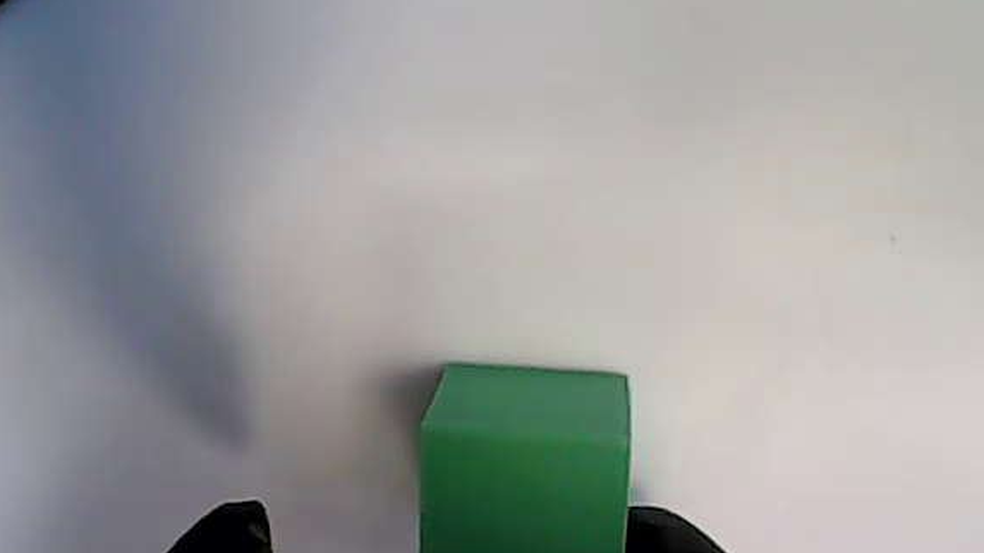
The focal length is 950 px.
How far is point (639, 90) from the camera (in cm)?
10.5
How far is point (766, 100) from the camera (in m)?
0.103
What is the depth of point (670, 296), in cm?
11.1
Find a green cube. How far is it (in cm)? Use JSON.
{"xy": [524, 461], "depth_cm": 9.5}
